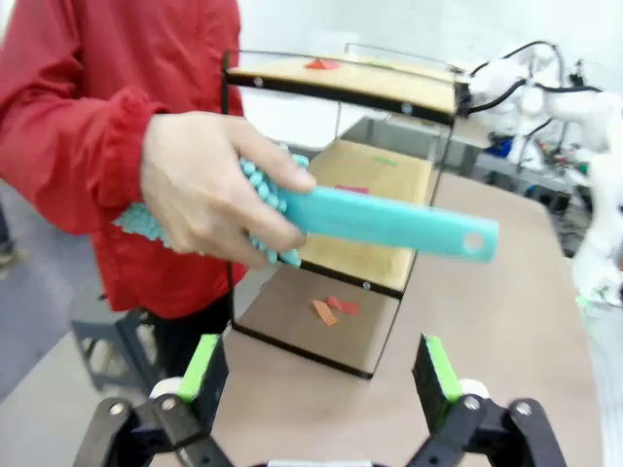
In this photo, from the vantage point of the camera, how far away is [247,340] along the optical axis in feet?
1.535

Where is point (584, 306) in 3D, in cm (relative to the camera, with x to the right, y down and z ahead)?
(74.7, 18.8, 78.4)

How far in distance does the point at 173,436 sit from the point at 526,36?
388.5 cm

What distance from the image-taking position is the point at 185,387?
10.5 centimetres

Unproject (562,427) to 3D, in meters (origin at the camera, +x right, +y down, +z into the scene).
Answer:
(0.347, 0.267, 0.367)

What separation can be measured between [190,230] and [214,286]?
0.472 m

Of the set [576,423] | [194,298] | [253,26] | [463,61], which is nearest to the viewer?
[576,423]

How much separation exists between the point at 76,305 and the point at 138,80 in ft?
3.128

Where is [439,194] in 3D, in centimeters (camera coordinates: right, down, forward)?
(32.7, -12.4, 91.4)

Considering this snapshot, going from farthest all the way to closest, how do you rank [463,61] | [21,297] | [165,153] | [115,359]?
1. [463,61]
2. [21,297]
3. [115,359]
4. [165,153]

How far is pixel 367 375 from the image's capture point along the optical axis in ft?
1.432

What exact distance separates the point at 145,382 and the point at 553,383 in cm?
122.8

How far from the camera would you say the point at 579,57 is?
2538mm

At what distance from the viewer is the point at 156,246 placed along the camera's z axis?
520 mm

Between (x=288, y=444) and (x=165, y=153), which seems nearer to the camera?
(x=165, y=153)

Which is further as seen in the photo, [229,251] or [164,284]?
[164,284]

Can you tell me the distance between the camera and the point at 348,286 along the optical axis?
581 mm

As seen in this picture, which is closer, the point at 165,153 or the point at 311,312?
the point at 165,153

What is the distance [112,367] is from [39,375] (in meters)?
0.409

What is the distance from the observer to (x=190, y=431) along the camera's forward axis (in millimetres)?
82

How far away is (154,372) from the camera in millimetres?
1139

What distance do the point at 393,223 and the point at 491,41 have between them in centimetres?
360.8

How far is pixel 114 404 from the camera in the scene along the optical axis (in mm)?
88
